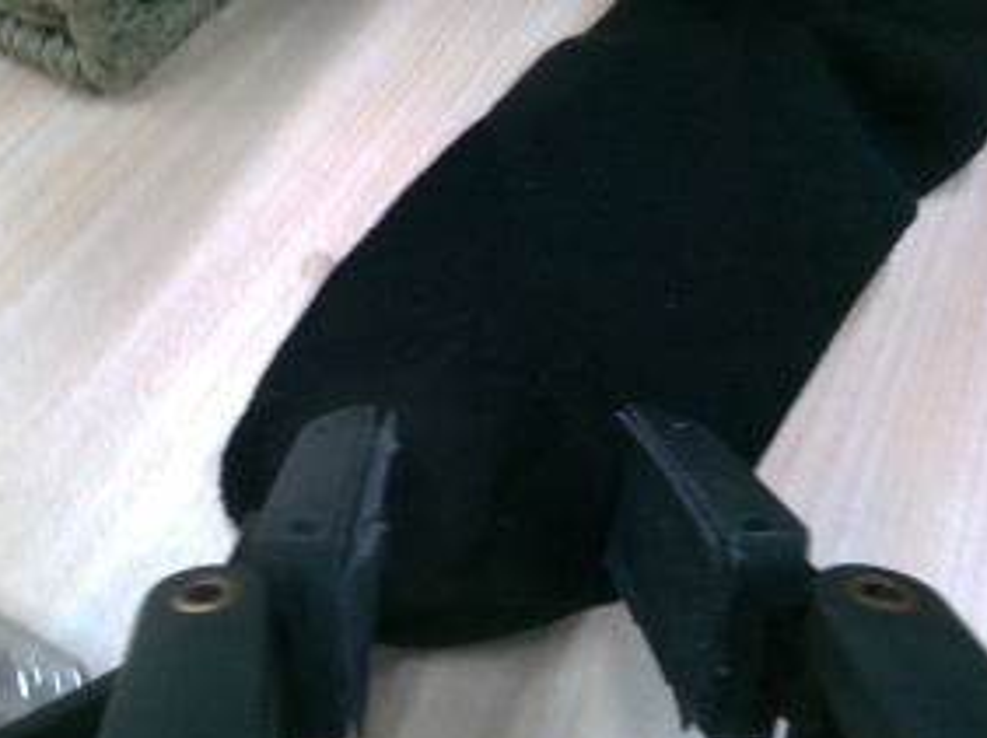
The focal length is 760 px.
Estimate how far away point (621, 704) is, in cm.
10.6
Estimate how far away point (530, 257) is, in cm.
11.4
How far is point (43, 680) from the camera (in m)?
0.10
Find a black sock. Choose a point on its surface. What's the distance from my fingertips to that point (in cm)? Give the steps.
Where the fingertips would meet: pixel (497, 463), depth ≈ 11.2 cm
Black sock: pixel (624, 257), depth ≈ 11.9 cm
Ahead = object depth − fingertip depth = 11.9 − 11.2 = 0.7 cm
Right of the fingertips ≈ 2.1 cm
Down from the fingertips ≈ -3.2 cm
Straight-line distance = √(ahead² + right² + down²) = √(0.7² + 2.1² + (-3.2)²) = 3.9 cm
